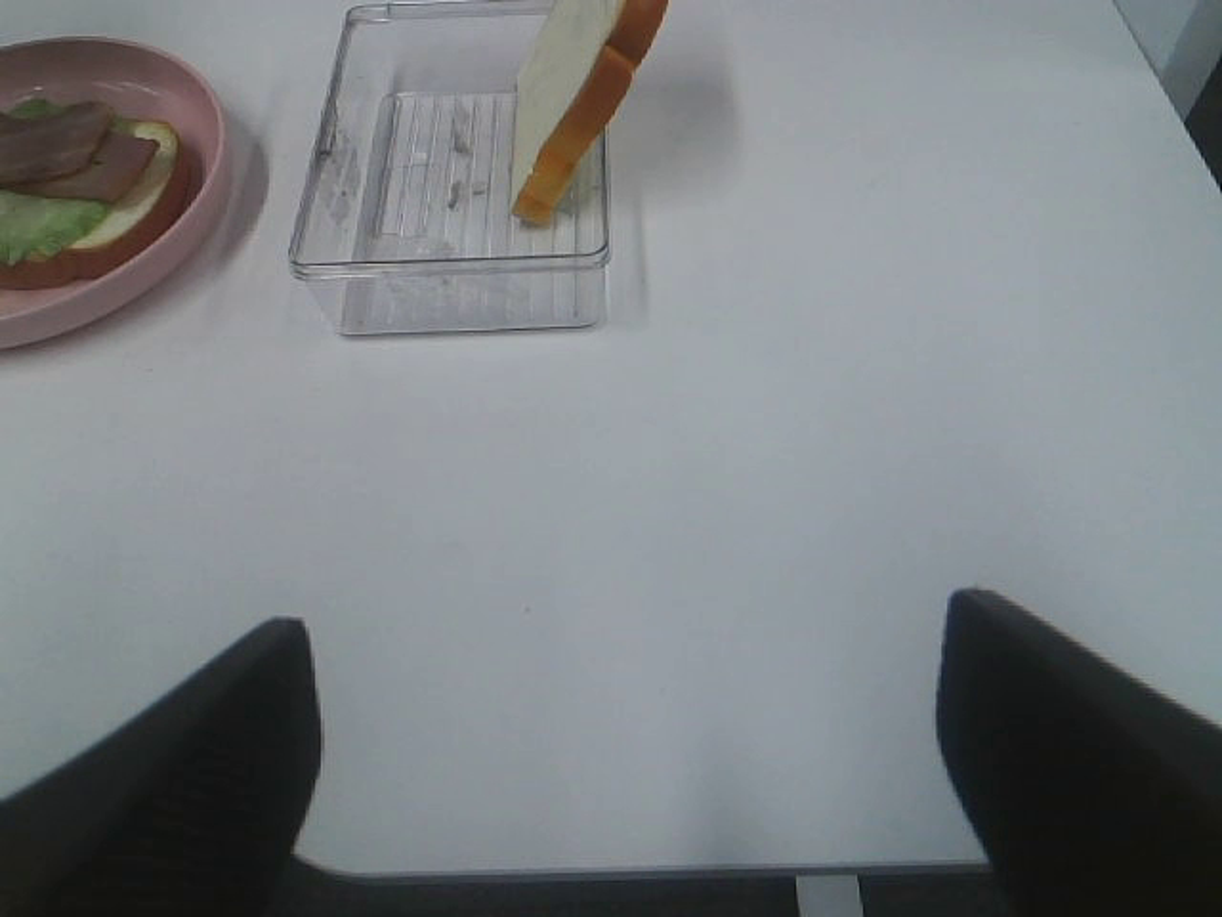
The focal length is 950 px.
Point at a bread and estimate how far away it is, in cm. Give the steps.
Position in the image: (146, 211)
Opposite edges: (45, 287), (181, 142)
Apparent size = √((181 - 45)² + (287 - 142)²) = 199 px
Actual size ≈ 9.5 cm
Distance = focal length · actual size / apparent size = 950 · 9.5 / 199 = 45.4 cm
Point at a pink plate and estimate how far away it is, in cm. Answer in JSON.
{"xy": [146, 85], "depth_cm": 51.4}
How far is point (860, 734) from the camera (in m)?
0.33
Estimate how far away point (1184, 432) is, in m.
0.39
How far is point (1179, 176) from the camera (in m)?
0.48
